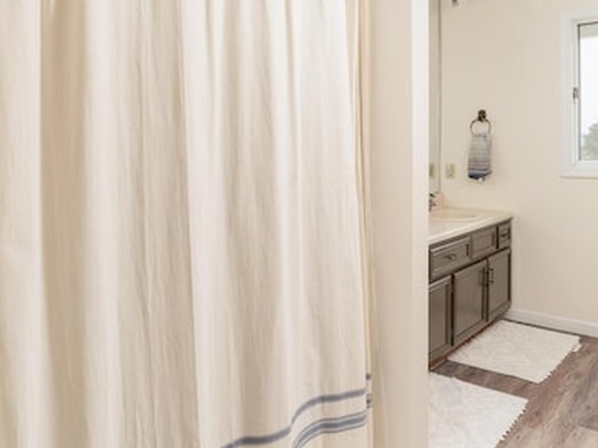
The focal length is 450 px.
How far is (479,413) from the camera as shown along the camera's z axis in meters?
2.20

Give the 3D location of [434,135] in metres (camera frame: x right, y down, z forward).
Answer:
(1.07, -0.70, 3.40)

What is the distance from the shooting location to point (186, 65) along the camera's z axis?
0.99 m

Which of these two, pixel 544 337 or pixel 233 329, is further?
pixel 544 337

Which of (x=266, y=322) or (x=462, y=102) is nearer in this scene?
(x=266, y=322)

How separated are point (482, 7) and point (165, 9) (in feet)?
9.57

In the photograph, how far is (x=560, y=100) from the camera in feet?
9.38

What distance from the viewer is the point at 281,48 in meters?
1.20

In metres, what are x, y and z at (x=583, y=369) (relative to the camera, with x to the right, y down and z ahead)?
(1.63, 0.82, 2.56)

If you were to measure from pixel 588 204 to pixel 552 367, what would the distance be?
1.09 m

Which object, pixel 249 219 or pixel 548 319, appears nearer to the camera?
pixel 249 219

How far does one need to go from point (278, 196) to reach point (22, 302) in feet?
1.98

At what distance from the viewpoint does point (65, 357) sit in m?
0.91

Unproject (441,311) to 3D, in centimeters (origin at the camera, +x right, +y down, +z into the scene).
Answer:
(76, 45, 242)

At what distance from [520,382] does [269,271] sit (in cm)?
192

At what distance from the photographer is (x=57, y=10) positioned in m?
0.85

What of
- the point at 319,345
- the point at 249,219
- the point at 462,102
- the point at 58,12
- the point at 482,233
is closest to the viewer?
the point at 58,12

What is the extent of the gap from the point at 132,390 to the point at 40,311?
262 millimetres

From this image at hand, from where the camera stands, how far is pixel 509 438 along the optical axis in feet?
6.60

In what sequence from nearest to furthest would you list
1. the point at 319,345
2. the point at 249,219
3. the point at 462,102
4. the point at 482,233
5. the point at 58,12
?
the point at 58,12 < the point at 249,219 < the point at 319,345 < the point at 482,233 < the point at 462,102

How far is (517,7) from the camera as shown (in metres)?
2.94

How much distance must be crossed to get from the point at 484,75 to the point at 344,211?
2.40 metres

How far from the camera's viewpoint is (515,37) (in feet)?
9.77
